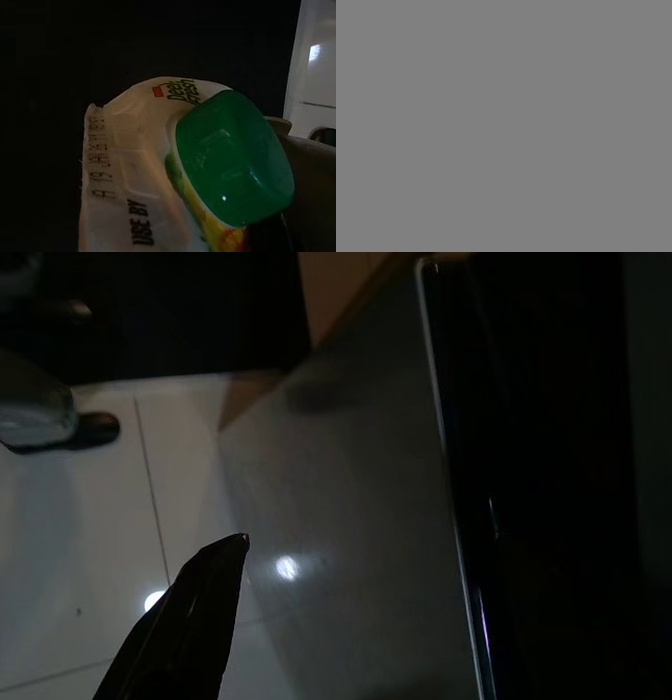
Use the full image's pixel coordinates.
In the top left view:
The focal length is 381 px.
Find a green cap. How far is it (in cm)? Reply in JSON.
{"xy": [231, 161], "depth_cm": 6.5}
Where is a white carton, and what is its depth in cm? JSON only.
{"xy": [135, 217], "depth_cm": 6.5}
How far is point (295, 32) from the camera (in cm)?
57.1
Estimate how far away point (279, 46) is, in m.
0.519
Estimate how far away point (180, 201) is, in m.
0.070
